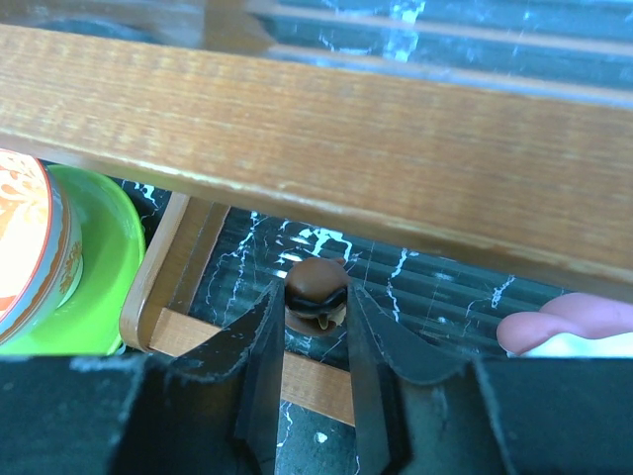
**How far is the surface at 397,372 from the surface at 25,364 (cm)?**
Approx. 5.2 cm.

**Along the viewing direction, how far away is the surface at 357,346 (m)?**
Approx. 0.102 m.

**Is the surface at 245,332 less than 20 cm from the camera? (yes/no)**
Yes.

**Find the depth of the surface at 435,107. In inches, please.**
Approx. 1.8 in.

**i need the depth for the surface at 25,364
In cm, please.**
Approx. 3.4 cm.

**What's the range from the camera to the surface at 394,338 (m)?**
Approx. 0.091 m.

